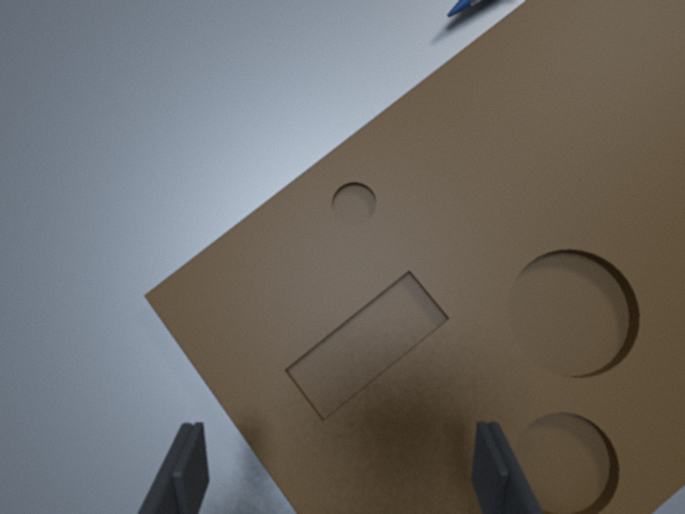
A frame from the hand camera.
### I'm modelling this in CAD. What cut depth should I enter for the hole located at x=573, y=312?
6 millimetres.

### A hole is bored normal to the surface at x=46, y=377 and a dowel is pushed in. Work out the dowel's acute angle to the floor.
90 deg.

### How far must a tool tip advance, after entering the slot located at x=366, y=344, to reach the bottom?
4 millimetres.

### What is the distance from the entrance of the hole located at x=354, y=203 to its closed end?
3 millimetres.

